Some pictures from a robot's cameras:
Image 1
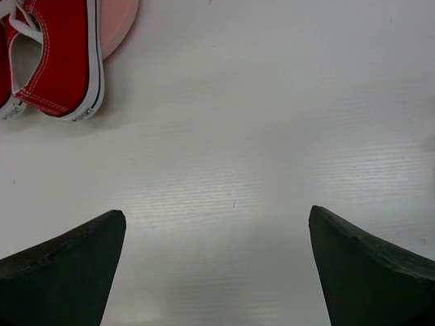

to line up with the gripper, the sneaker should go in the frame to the right.
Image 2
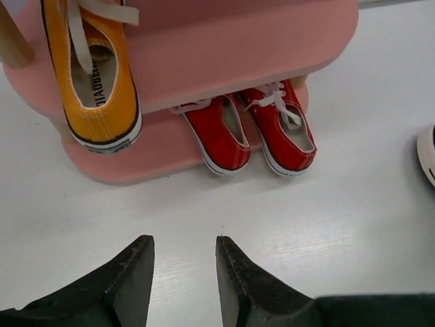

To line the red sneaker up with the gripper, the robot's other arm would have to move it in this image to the left.
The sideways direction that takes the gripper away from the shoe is left.
